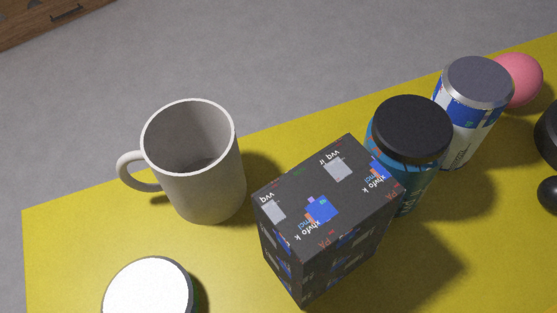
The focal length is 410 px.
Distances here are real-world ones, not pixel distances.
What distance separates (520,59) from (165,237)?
1.456 ft

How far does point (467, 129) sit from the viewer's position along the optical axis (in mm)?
397

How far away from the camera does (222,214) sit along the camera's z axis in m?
0.435

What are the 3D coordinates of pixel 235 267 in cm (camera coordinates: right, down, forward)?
(-4.4, 11.4, 42.0)

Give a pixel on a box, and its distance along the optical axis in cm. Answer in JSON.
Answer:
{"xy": [325, 217], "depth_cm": 28.8}

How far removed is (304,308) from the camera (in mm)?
397

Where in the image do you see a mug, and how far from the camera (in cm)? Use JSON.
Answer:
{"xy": [190, 149], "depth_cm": 46.3}

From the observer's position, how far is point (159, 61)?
1652 millimetres

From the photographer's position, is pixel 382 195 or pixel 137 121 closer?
pixel 382 195

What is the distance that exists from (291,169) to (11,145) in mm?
1500

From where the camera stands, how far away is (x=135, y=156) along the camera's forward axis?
38.3 centimetres

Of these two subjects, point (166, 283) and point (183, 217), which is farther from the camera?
point (183, 217)

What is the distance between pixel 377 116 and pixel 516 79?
0.710 feet

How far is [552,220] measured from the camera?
0.435 metres

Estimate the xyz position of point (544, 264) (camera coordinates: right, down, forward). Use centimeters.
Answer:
(26.6, 10.8, 41.1)

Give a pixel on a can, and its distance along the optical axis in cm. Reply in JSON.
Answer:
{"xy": [471, 103], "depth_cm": 37.0}

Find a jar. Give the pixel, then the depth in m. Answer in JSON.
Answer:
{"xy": [409, 143], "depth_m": 0.343}

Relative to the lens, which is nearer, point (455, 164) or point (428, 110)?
point (428, 110)

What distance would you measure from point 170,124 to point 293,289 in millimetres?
199

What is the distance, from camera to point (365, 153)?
0.314 metres

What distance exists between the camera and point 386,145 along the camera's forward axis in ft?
1.130
